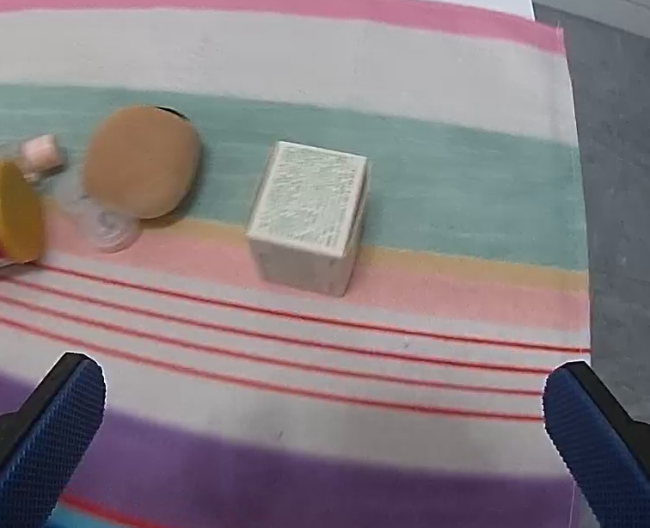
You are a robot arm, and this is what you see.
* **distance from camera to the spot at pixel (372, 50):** 13 inches
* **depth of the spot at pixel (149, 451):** 9 inches
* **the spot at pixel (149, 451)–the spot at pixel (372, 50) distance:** 11 inches
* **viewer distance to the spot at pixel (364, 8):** 13 inches
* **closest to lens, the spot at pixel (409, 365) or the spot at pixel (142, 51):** The spot at pixel (409, 365)
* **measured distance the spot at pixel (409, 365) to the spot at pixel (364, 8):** 10 inches
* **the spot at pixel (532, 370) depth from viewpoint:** 10 inches
